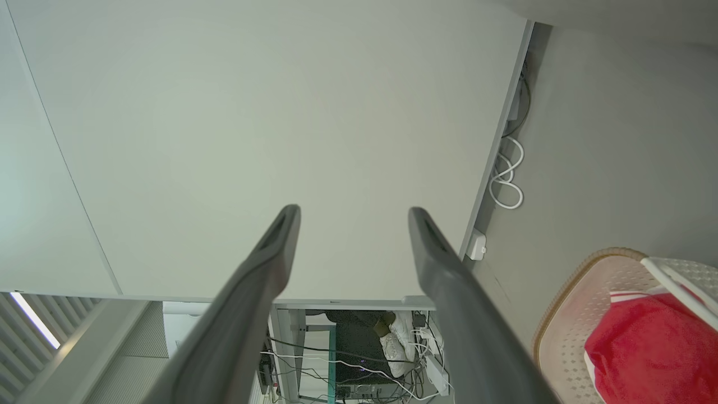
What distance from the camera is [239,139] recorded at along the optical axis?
69.6 cm

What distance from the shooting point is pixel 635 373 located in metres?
0.32

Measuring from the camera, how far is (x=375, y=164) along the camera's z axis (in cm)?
75.1

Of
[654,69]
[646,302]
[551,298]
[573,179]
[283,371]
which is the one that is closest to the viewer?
[646,302]

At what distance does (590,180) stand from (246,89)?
2.509ft

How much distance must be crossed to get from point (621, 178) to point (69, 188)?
130.7 cm

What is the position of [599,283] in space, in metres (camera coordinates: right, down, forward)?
(0.354, 0.120, 0.383)

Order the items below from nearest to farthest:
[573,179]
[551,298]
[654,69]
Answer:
1. [654,69]
2. [573,179]
3. [551,298]

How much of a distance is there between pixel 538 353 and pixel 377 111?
591mm

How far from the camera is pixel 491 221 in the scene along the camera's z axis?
0.88 meters

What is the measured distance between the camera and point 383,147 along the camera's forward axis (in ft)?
2.39

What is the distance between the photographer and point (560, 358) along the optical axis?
0.45 metres

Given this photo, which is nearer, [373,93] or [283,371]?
[373,93]

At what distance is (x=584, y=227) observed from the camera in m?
0.54

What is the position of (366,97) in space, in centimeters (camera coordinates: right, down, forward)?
(2.4, -25.0, 66.5)

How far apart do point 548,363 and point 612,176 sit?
352 millimetres

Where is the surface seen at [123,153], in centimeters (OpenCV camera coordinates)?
(-60.6, -12.2, 69.3)

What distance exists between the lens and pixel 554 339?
0.45 m

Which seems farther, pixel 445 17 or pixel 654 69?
pixel 445 17

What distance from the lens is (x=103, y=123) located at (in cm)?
65.2

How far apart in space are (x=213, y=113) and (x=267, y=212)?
30.0 centimetres

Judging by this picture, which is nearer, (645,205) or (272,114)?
(645,205)

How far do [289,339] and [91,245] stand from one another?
0.85m
